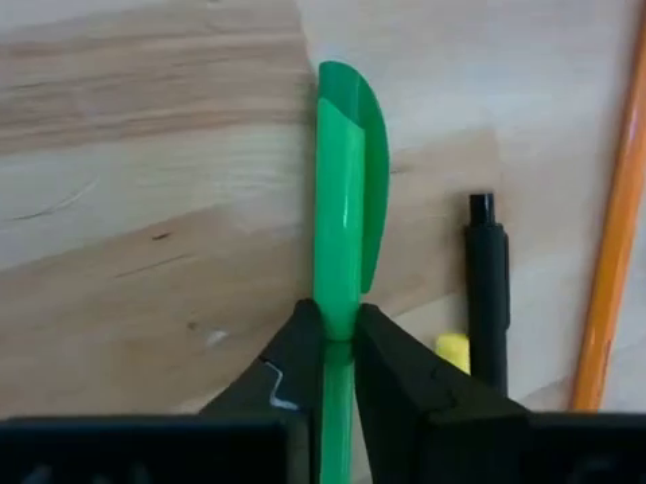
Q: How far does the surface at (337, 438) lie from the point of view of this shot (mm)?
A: Approx. 95 mm.
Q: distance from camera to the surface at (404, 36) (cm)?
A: Approx. 8.6 cm.
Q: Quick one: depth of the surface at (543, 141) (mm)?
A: Approx. 99 mm.
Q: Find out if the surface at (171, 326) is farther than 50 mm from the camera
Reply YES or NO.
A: YES.
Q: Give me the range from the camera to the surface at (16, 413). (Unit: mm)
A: Approx. 78 mm.
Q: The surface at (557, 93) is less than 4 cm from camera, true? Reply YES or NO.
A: NO.
